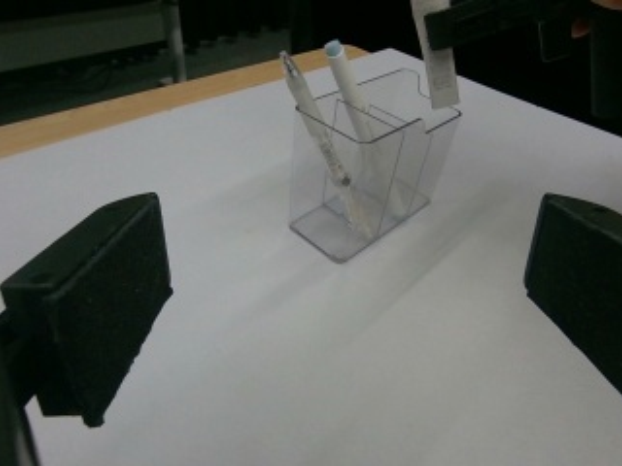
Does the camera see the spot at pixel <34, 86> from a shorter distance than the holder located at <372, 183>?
Nope
